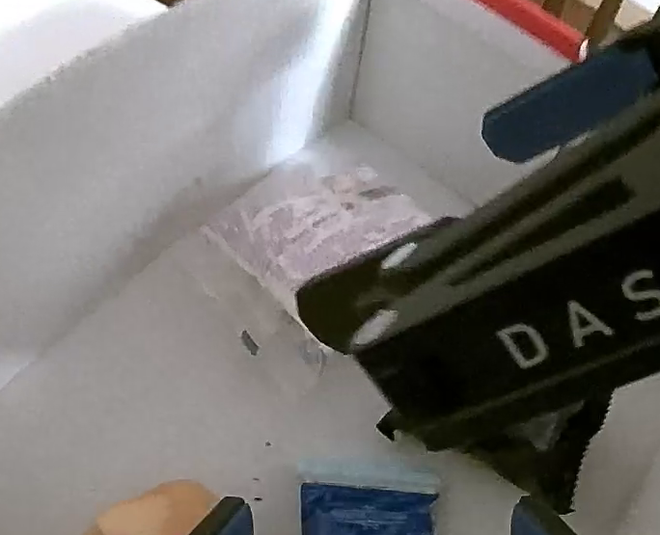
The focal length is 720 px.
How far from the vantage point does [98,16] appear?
38.0 centimetres

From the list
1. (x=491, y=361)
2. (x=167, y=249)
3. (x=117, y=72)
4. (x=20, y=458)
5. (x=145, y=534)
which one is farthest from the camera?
(x=167, y=249)

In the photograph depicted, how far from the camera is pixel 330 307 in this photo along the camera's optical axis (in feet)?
0.500

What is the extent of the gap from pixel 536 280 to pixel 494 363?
14 millimetres

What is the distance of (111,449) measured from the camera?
239 mm

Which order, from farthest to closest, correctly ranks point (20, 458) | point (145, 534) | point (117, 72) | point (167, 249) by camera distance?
point (167, 249), point (20, 458), point (117, 72), point (145, 534)

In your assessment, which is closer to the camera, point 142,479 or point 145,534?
point 145,534

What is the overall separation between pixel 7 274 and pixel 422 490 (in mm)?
156

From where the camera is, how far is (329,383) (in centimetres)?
26.1

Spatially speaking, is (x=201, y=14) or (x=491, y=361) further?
(x=201, y=14)

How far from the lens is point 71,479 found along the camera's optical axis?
231 millimetres

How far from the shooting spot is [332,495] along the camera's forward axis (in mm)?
229

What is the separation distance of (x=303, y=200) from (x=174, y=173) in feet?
0.165

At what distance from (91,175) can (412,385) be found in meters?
0.165

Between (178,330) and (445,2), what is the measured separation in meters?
0.159

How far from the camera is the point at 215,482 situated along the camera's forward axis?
23.6 centimetres

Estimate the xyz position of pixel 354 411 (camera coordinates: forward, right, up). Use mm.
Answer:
(256, 9, -52)

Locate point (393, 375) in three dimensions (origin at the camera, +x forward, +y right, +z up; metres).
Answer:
(0.096, 0.008, -0.014)

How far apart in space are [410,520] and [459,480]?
0.028 meters

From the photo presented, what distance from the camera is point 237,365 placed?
262 millimetres

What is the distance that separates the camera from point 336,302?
0.151 meters

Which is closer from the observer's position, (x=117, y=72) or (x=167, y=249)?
(x=117, y=72)

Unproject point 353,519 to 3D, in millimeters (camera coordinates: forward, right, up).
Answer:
(224, 7, -82)
